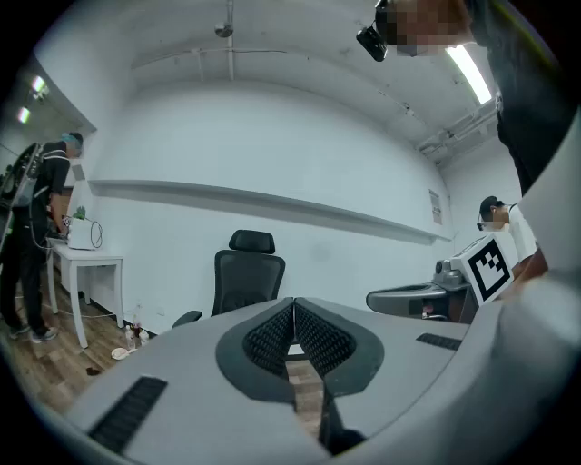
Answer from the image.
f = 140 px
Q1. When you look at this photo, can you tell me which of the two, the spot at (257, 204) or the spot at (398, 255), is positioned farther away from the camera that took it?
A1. the spot at (398, 255)

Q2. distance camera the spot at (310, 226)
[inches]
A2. approx. 47 inches

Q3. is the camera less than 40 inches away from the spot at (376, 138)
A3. no

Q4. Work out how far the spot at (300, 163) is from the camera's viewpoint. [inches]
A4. approx. 43 inches

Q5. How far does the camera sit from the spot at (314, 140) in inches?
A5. approx. 46 inches

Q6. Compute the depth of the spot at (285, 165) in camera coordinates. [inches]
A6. approx. 42 inches

